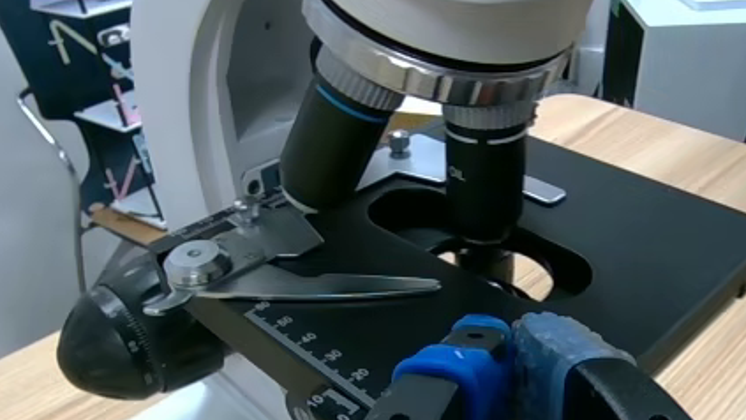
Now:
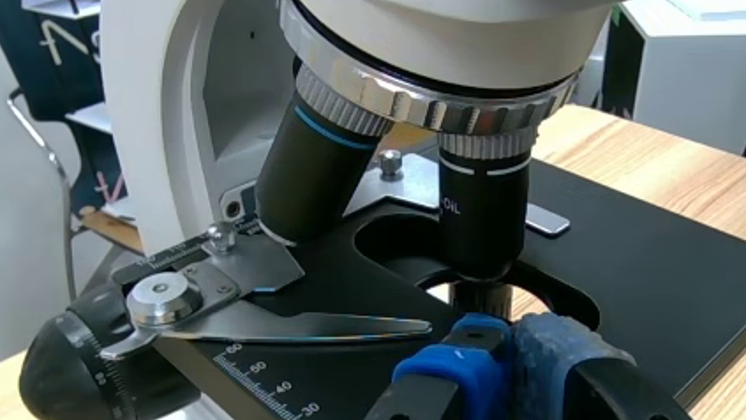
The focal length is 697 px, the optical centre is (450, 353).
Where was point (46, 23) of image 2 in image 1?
[55, 23]
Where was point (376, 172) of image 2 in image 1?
[386, 150]
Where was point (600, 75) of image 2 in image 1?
[600, 66]
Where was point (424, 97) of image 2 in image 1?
[432, 73]
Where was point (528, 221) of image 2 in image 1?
[525, 191]
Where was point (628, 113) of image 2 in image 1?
[629, 103]
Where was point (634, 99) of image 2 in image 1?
[634, 89]
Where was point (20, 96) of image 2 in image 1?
[30, 95]
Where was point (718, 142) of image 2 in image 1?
[717, 129]
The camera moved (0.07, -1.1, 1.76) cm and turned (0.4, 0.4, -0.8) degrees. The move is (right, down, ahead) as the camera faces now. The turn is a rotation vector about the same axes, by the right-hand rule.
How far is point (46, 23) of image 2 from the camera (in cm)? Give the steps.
Same point in image 1: (55, 23)
Lens distortion: small
With the camera's turn undone = (55, 23) rotated by (-0.4, -0.4, 0.8) degrees = (54, 22)
Disparity in x = 54 - 46 = 8 px, too small to triangulate
Estimated depth ≈ 98.9 cm
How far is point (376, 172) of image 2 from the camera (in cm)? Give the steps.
Same point in image 1: (386, 150)
Lens distortion: small
With the camera's turn undone = (386, 150) rotated by (-0.4, -0.4, 0.8) degrees = (384, 154)
Disparity in y = 154 - 172 = -18 px
Pixels from centre = 154 - 353 = -199 px
Depth = (focal length * move down - pixels from centre * move ahead) / disparity = (697 * (-1.1) - (-199) * 1.76) / (-18) = (-766.7 - (-350.24)) / (-18) = -416.46 / (-18) = 23.1 cm
